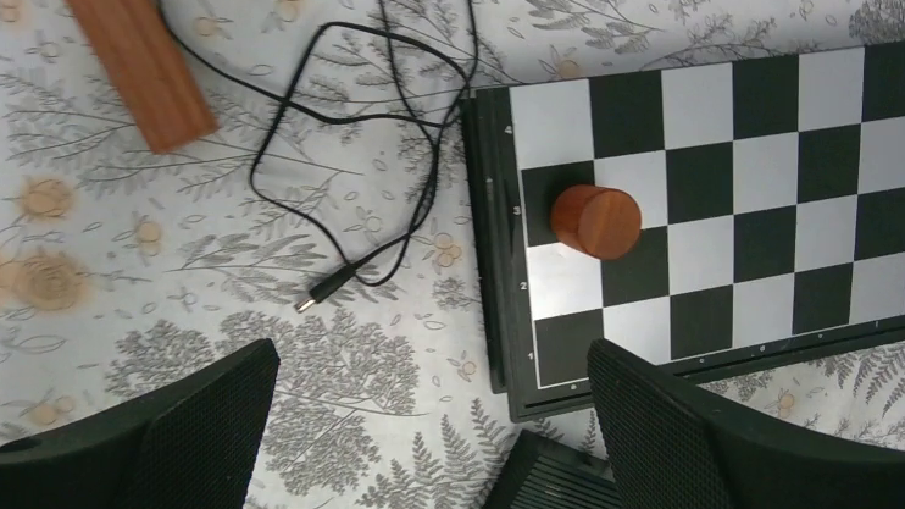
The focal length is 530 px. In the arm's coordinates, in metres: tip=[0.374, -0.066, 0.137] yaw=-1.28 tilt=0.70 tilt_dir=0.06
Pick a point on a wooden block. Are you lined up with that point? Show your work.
Wooden block: pixel (110, 3)
Where the gripper would land if it went straight down: (392, 271)
Gap right in the image ≈ -0.115 m
Gap up in the image ≈ 0.117 m
Image right, in the arm's axes = (cos(yaw), sin(yaw)) = (cos(-1.28), sin(-1.28)) = (0.287, -0.958)
Image up, in the arm's axes = (-sin(yaw), cos(yaw)) = (0.958, 0.287)
Move = gap right · image right + gap up · image up = -0.115 · (0.287, -0.958) + 0.117 · (0.958, 0.287) = (0.079, 0.144) m
New position = tip + move = (0.374, -0.066) + (0.079, 0.144) = (0.453, 0.078) m
Length of the move = √(0.079² + 0.144²) = 0.164 m
Lined up (within 0.02 m)? 0.164 ≥ 0.02, so no
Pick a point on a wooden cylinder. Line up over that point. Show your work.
Wooden cylinder: pixel (595, 214)
Where the gripper would land if it went straight down: (392, 271)
Gap right in the image ≈ 0.075 m
Gap up in the image ≈ 0.032 m
Image right, in the arm's axes = (cos(yaw), sin(yaw)) = (cos(-1.28), sin(-1.28)) = (0.287, -0.958)
Image up, in the arm's axes = (-sin(yaw), cos(yaw)) = (0.958, 0.287)
Move = gap right · image right + gap up · image up = 0.075 · (0.287, -0.958) + 0.032 · (0.958, 0.287) = (0.052, -0.063) m
New position = tip + move = (0.374, -0.066) + (0.052, -0.063) = (0.426, -0.129) m
Length of the move = √(0.052² + (-0.063)²) = 0.082 m
Already lined up (within 0.02 m)? 0.082 ≥ 0.02, so no
